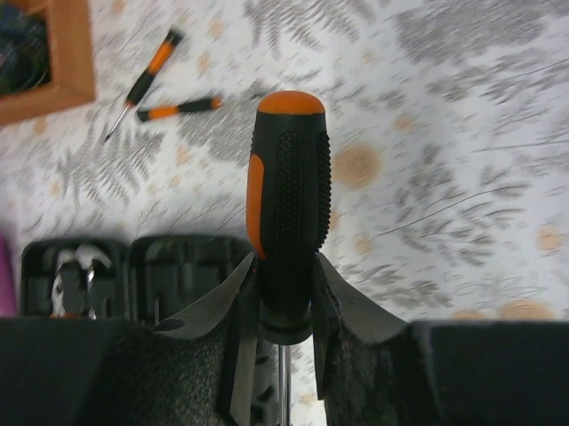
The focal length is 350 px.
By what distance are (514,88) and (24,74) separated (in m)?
0.456

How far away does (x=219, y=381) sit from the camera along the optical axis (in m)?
0.061

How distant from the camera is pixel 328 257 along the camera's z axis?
1.030 feet

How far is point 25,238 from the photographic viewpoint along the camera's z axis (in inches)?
17.10

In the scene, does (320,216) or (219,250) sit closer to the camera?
(320,216)

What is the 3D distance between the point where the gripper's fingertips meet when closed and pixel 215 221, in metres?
0.213

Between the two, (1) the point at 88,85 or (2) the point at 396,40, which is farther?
(1) the point at 88,85

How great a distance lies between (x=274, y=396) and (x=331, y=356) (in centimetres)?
26.0

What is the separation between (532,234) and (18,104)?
51.3 cm

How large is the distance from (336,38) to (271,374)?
0.306 meters

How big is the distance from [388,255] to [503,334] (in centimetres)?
27.4

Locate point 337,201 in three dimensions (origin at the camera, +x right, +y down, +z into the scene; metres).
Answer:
(0.044, -0.014, 0.311)

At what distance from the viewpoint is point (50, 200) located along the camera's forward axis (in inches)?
16.56

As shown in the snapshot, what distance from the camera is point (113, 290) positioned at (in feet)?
1.168

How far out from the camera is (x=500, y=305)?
10.70 inches

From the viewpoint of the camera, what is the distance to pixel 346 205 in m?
0.309

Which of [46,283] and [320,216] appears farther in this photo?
[46,283]

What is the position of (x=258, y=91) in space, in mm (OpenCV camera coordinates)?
(-28, -121, 334)

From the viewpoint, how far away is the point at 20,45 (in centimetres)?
34.5

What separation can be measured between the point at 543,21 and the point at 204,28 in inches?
11.68

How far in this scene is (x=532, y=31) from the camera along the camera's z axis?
263 millimetres

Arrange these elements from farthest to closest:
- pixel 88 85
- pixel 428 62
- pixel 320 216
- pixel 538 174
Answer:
pixel 88 85, pixel 428 62, pixel 538 174, pixel 320 216

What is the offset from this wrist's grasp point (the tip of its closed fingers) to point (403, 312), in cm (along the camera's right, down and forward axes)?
(9.9, 6.3, 14.5)

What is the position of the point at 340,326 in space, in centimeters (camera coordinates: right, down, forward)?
(1.1, 2.3, 7.3)

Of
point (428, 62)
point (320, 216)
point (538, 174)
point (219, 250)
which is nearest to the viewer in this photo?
point (320, 216)

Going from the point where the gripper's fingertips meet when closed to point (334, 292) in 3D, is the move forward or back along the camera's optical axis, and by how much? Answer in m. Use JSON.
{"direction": "back", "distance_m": 0.052}

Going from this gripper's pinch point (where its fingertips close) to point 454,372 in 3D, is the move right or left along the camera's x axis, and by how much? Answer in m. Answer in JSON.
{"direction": "right", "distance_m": 0.016}
